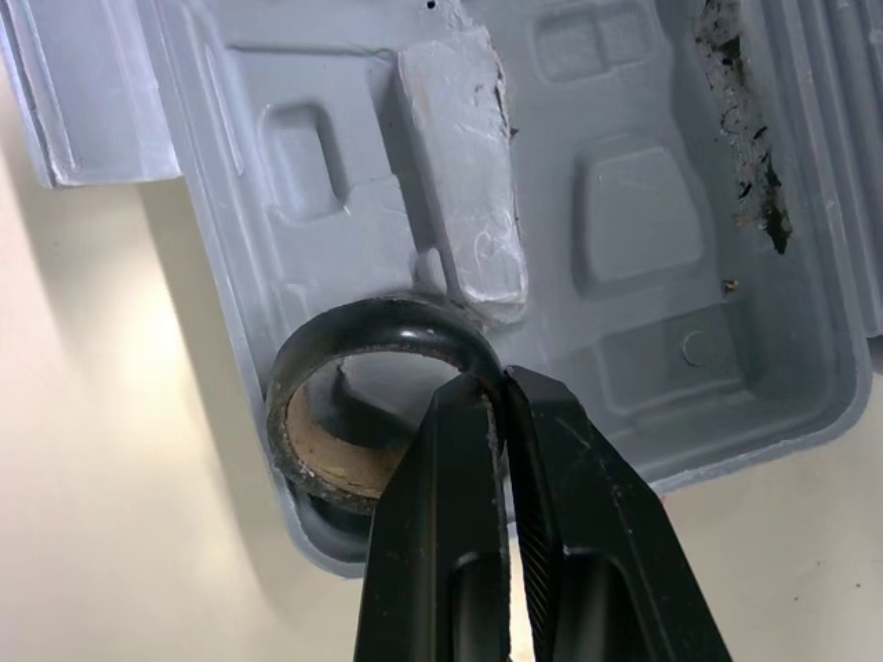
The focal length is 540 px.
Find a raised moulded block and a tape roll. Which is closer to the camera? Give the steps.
Raised moulded block: pixel (464, 178), depth ≈ 10.8 cm
Tape roll: pixel (345, 331), depth ≈ 8.2 cm
Compare the depths: 8.2 < 10.8
Answer: tape roll
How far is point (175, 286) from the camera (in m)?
0.115
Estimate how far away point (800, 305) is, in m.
0.113
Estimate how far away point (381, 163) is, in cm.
11.3
